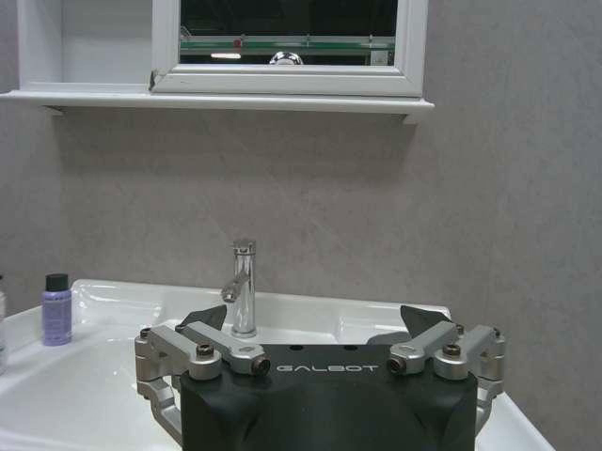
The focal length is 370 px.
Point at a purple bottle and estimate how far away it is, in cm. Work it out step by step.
Position in the image: (56, 310)
Edge pixels: (56, 273), (56, 345)
Size in pixels = 345 - 273 = 72 px
Actual size ≈ 12.4 cm
Depth = focal length · actual size / size in pixels = 370 · 12.4 / 72 = 63.7 cm
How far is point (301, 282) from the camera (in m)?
0.782
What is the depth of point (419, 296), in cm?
75.8
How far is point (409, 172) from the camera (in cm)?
73.6
